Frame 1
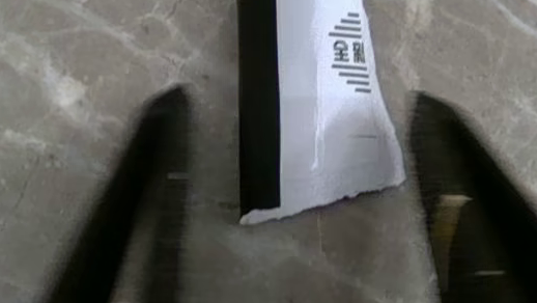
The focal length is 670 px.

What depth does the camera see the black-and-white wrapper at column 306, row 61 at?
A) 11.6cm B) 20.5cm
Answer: A
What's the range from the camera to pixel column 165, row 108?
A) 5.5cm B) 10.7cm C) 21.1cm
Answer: B
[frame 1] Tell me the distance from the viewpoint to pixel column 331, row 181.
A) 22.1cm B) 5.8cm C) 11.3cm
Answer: C
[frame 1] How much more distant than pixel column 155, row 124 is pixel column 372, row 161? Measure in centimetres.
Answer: 2.1cm
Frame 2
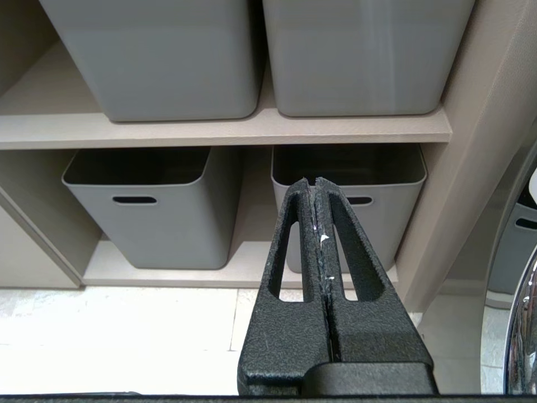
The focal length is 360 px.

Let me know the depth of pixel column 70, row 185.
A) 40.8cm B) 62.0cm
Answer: B
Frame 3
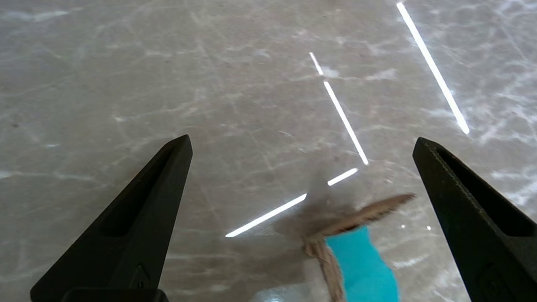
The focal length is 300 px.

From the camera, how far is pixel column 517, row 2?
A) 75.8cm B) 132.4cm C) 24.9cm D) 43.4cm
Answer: C
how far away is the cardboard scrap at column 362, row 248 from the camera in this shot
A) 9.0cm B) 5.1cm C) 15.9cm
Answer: C
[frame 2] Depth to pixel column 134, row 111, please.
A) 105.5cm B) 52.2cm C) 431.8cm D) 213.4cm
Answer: B
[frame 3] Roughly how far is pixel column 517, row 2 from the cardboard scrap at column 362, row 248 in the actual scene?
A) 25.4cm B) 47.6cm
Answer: A
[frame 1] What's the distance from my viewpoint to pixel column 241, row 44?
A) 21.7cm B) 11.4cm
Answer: B
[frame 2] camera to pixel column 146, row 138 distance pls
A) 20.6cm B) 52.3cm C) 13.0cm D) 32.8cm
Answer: B
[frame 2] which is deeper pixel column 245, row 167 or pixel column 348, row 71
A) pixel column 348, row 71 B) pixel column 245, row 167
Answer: B
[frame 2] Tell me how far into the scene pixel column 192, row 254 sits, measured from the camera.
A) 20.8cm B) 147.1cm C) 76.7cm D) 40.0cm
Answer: C
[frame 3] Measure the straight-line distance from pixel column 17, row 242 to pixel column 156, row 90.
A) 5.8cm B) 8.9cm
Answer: B
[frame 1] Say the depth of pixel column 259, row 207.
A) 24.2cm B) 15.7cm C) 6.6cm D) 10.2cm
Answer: D
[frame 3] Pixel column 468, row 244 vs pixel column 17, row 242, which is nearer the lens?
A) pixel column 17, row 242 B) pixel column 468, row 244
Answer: B
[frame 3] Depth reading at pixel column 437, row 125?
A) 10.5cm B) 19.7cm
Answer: B
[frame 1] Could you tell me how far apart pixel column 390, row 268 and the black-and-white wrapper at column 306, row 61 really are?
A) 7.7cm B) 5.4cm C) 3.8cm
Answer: C
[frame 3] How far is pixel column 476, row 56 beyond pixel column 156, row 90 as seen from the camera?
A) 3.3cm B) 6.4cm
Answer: B
